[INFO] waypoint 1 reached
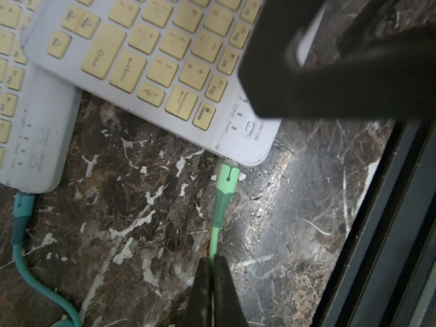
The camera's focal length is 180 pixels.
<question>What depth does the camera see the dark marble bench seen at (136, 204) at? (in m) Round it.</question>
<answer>0.13 m.</answer>
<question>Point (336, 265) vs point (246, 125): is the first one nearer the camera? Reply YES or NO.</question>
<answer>NO.</answer>
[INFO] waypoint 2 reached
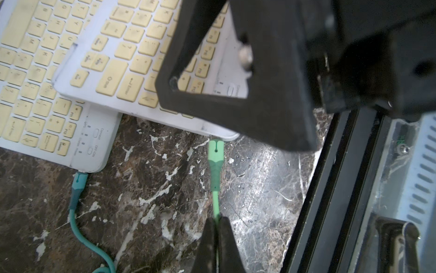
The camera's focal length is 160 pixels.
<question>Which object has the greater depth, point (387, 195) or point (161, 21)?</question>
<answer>Point (387, 195).</answer>
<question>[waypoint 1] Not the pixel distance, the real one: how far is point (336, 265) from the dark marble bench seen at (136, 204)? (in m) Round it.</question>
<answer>0.15 m.</answer>
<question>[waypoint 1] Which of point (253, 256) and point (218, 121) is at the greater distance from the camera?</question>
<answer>Point (253, 256).</answer>
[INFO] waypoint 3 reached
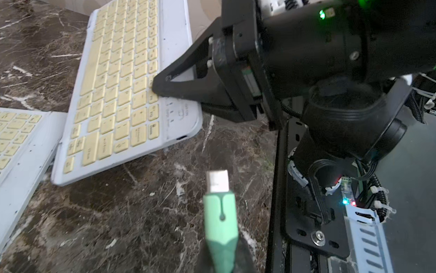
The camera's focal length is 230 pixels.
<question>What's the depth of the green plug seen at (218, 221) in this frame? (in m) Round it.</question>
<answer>0.08 m.</answer>
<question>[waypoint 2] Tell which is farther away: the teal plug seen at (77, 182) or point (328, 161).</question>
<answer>Point (328, 161).</answer>
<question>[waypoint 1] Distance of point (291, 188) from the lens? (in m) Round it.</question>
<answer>0.13 m.</answer>
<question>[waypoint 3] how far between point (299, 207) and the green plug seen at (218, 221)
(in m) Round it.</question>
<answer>0.22 m.</answer>
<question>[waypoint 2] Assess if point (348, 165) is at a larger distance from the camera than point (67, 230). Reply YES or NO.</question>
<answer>YES.</answer>
